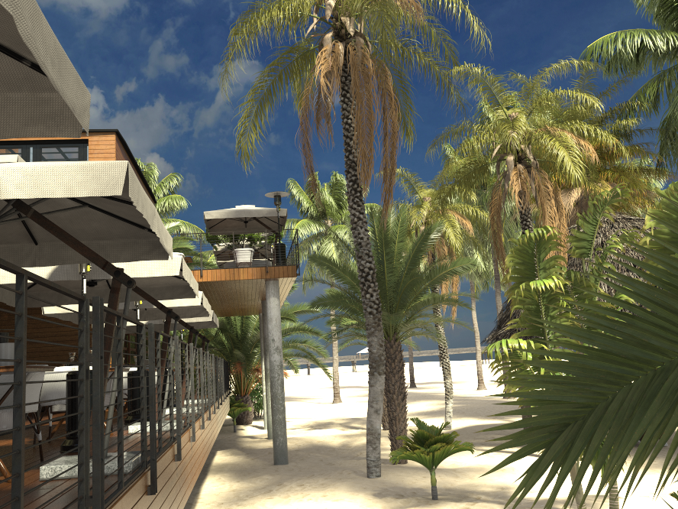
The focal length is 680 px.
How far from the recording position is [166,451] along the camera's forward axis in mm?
5774

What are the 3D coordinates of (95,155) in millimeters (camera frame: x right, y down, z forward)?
(-6374, -2594, 17693)

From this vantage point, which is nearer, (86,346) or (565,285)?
(86,346)

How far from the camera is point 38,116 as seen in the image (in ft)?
9.69

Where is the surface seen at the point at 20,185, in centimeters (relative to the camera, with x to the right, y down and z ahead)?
(-182, -40, 386)

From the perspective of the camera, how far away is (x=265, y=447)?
2112 centimetres

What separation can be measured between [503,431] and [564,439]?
871 inches

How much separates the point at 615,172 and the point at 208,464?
15.9 m

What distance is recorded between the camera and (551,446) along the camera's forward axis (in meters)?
1.45

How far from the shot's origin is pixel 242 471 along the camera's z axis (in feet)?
54.9

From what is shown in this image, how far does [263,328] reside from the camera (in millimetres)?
23563

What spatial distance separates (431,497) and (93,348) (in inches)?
400

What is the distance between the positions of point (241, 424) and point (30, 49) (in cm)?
3090

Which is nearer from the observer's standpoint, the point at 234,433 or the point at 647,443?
the point at 647,443

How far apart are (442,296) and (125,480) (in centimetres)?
1327

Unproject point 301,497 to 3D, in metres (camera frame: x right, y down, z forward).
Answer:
(-0.69, 4.50, 12.71)

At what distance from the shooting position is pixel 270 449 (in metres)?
19.9

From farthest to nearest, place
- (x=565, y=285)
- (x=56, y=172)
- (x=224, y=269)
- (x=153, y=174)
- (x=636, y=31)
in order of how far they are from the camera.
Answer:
1. (x=153, y=174)
2. (x=636, y=31)
3. (x=224, y=269)
4. (x=565, y=285)
5. (x=56, y=172)

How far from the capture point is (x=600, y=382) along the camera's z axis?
54.6 inches

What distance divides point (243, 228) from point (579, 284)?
14.0 meters

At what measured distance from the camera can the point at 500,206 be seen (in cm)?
1672

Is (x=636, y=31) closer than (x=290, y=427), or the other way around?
(x=636, y=31)

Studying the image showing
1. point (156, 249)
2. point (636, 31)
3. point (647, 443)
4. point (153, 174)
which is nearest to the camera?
point (647, 443)
